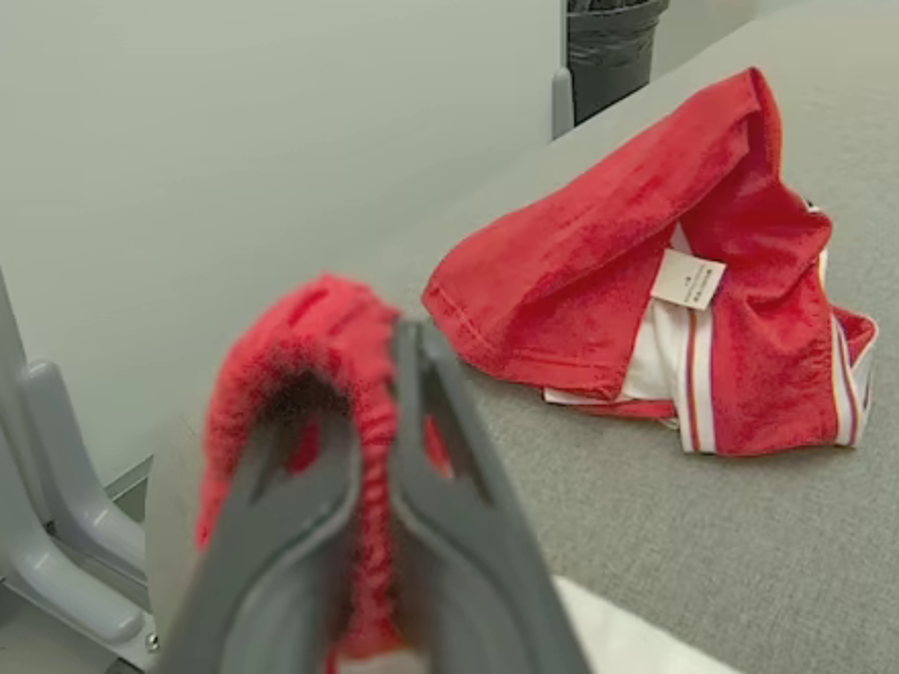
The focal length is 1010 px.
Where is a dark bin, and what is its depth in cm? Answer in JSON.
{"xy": [636, 1], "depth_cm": 159.2}
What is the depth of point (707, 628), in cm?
41.0
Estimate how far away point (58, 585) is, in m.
0.852
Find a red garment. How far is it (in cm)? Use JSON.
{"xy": [744, 368], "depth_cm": 45.6}
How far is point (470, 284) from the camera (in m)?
0.555
